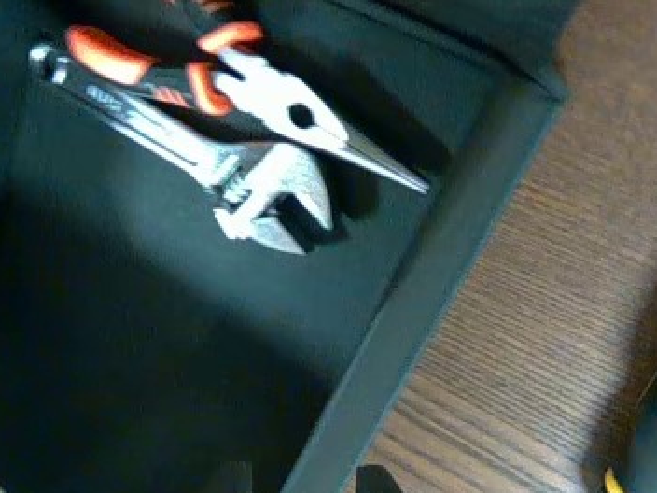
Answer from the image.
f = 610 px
The straight-line distance between the surface at 529,363 and the surface at 200,245 is 127 mm.
Along the camera's viewing axis, the surface at 641,454 is 161 mm out.
Seen from the camera, the surface at 555,107 lies at a depth of 176 mm.
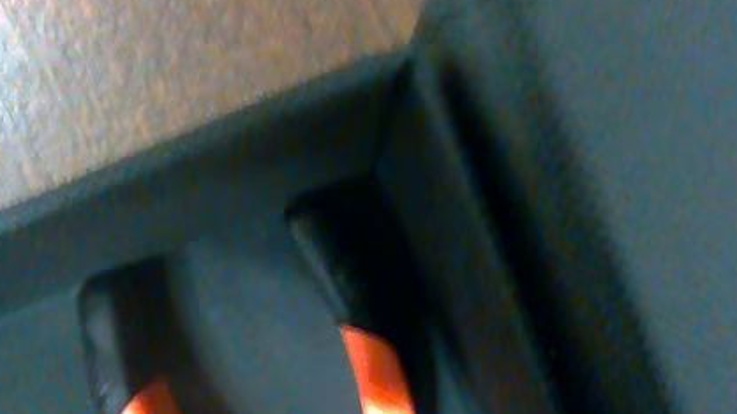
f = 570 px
The straight-line distance between the surface at 73,293 and the surface at 415,383 is 83 mm.
Along the camera's viewing axis, the surface at 415,383 is 130 mm out.
Seen from the camera, the surface at 73,293 lies at a depth of 129 mm.
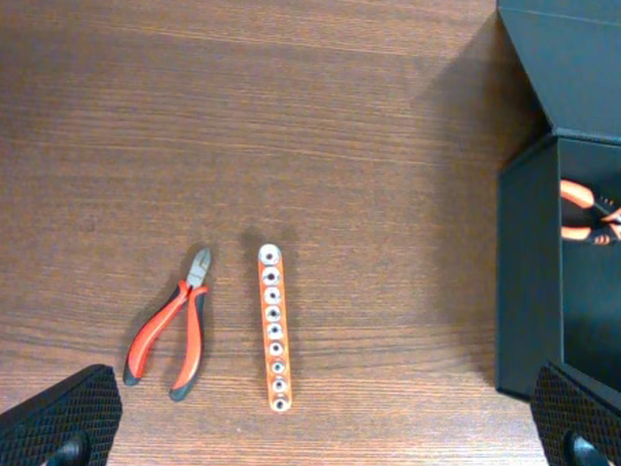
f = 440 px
The straight-line distance between the surface at 407,15 and the surface at 514,371 is 321 mm.
Along the camera's viewing axis, the surface at 104,22 is 389 mm out.
Seen from the camera, the surface at 407,15 lies at a depth of 404 mm.
